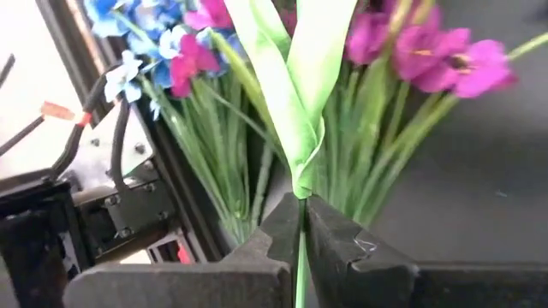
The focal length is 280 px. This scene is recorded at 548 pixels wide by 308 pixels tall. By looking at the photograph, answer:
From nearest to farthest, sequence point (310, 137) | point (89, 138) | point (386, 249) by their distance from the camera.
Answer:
point (386, 249) < point (310, 137) < point (89, 138)

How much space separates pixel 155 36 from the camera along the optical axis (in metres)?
0.17

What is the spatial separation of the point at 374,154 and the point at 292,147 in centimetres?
5.3

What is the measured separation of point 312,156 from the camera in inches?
4.38

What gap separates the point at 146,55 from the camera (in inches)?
6.98

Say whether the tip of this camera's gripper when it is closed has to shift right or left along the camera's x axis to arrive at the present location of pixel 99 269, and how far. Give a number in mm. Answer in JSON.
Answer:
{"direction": "left", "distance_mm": 32}

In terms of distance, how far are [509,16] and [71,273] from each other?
26.1 cm

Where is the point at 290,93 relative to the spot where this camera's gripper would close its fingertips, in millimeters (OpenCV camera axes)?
(-4, -44, 1)

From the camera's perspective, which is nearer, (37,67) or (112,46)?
(112,46)

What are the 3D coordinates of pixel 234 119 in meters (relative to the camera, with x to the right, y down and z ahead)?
(-0.026, -0.023, 0.173)

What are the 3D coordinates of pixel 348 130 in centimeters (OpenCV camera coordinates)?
(3.5, -1.3, 13.7)

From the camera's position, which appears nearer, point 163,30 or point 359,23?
point 359,23

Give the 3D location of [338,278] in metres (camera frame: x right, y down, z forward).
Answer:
(0.015, 0.029, 0.065)

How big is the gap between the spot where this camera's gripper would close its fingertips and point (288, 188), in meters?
0.07

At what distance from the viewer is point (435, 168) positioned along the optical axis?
0.443 feet

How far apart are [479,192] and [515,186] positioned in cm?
1.4

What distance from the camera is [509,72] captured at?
4.49 inches

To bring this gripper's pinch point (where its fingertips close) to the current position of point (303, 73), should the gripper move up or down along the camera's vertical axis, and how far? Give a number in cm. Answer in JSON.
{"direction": "up", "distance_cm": 5.3}

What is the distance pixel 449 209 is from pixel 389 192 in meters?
0.03

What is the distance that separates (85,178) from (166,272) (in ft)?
0.95

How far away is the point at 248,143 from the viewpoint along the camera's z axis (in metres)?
0.18

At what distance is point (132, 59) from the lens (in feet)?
0.59

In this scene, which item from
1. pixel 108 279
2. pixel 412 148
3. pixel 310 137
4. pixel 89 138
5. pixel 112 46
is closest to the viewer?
pixel 108 279

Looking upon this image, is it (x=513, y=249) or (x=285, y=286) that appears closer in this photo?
(x=285, y=286)

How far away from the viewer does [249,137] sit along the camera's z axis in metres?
0.18

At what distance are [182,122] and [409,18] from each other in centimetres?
13.9

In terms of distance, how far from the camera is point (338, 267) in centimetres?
6.4
